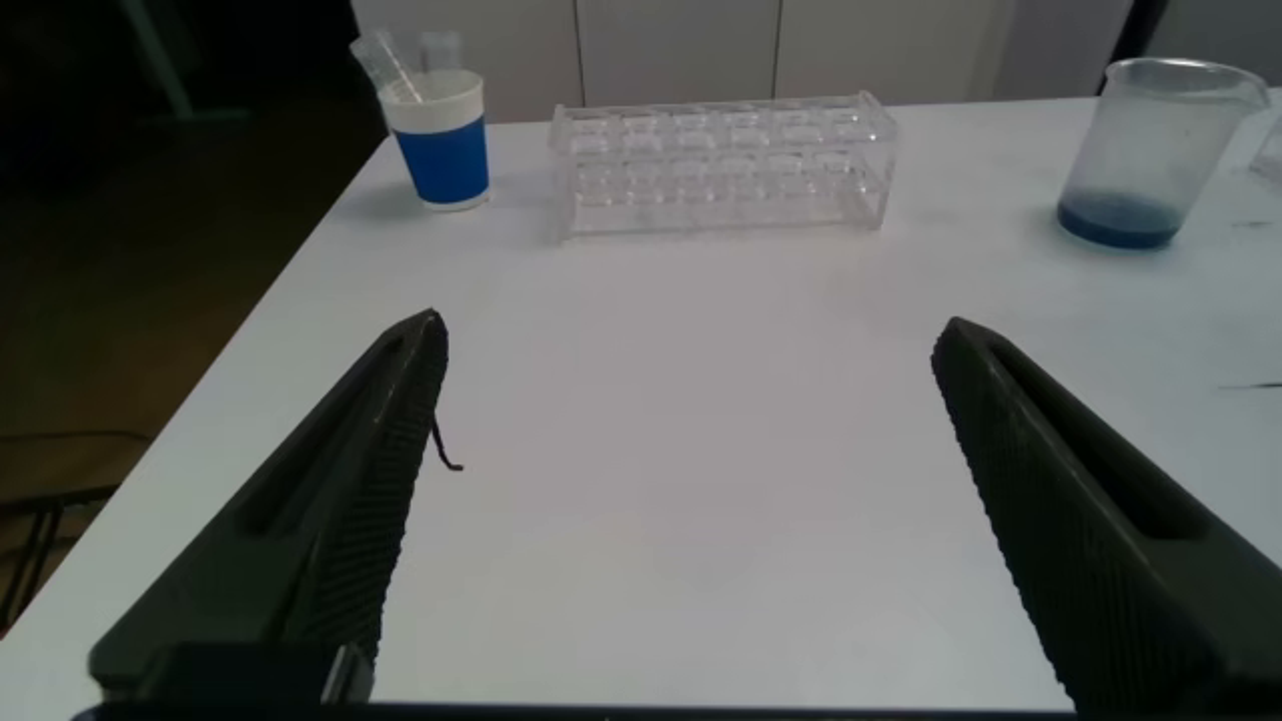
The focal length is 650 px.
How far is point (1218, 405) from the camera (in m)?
0.328
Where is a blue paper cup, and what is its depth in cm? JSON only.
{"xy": [437, 127], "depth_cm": 47.3}
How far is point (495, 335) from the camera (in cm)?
39.8
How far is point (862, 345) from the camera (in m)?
0.376
